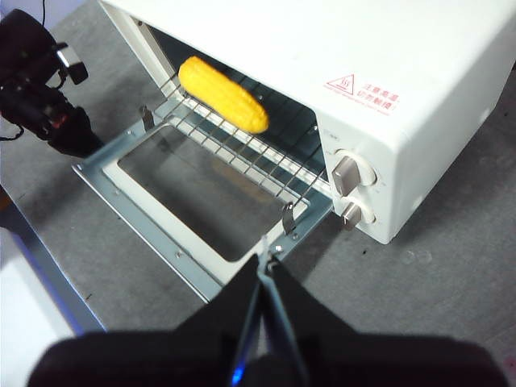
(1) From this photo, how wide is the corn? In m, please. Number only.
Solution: 0.037
